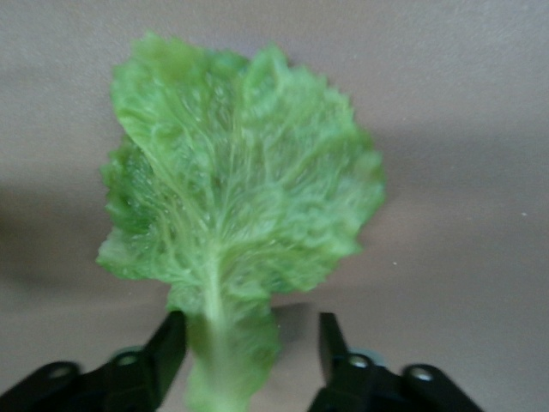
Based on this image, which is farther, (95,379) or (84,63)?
(84,63)

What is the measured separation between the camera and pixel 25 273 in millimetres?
160

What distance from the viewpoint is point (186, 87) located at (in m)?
0.12

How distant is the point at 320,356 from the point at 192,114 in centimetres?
11.6

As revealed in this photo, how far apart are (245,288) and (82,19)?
126 millimetres

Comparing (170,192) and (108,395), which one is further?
(170,192)

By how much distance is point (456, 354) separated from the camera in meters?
0.17

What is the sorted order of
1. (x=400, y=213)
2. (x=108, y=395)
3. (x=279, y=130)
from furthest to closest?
(x=400, y=213) → (x=279, y=130) → (x=108, y=395)

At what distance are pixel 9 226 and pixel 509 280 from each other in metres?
0.24

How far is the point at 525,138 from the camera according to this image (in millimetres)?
143

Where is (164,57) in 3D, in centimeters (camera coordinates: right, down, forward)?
(-3.9, -5.2, 11.5)

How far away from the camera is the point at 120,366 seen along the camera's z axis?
0.358ft

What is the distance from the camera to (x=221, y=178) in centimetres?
12.6

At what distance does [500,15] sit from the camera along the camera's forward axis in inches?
5.13

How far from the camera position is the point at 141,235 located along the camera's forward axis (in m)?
0.14

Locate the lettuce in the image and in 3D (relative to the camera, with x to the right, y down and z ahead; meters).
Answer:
[232,197], at (-0.017, -0.004, 0.128)

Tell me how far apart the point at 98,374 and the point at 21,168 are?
0.10 metres

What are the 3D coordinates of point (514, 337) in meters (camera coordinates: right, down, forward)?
(0.123, 0.068, 0.170)
